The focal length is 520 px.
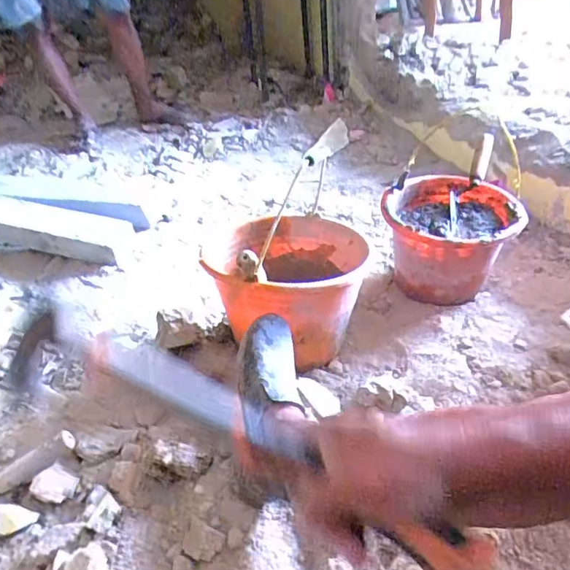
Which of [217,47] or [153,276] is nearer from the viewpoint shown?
[153,276]

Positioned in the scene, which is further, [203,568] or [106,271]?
[106,271]

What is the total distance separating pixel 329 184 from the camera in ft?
5.135

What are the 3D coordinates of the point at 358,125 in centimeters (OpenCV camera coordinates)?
(23.6, -51.1, 164.8)

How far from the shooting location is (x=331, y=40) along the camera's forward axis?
5.777 feet

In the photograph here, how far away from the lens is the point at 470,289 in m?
1.029

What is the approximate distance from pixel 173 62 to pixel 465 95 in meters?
1.122

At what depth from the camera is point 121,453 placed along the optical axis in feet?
2.563

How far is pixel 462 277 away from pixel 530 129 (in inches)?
21.02

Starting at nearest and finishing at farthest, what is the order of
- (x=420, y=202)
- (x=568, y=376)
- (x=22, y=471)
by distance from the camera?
(x=22, y=471), (x=568, y=376), (x=420, y=202)

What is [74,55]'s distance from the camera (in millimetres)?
2228

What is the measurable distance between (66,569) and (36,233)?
2.850ft

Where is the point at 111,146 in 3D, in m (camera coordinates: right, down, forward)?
(-0.648, -0.517, 1.923)

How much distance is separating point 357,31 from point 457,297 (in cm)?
118.9

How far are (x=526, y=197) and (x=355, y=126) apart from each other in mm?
659

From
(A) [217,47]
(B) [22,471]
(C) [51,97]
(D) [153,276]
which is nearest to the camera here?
(B) [22,471]

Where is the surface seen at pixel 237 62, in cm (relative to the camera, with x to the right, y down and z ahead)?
(-17.0, -80.0, 185.3)

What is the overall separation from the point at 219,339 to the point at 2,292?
0.576m

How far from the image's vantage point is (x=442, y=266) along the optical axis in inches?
37.69

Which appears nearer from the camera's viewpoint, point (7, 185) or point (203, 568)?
point (203, 568)

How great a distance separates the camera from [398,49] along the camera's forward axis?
1.886 meters

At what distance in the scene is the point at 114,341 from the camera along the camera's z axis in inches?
41.19

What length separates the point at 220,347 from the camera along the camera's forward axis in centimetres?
103.1
